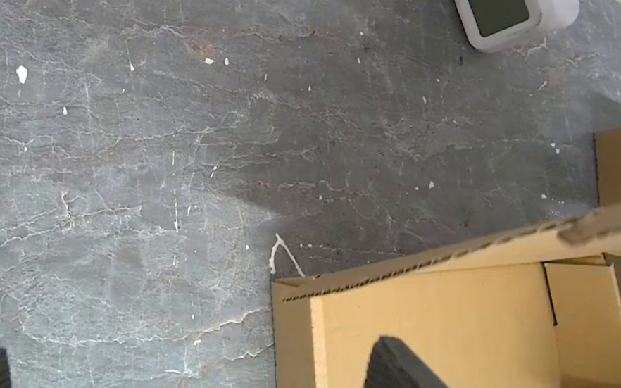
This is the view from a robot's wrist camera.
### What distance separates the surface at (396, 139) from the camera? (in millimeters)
423 millimeters, roughly.

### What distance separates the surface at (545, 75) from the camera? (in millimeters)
547 millimeters, roughly.

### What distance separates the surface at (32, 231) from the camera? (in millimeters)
256 millimeters, roughly.

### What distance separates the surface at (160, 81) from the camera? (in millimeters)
307 millimeters, roughly.

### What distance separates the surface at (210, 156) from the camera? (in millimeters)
325 millimeters, roughly.

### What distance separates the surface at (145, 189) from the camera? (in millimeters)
297 millimeters, roughly.

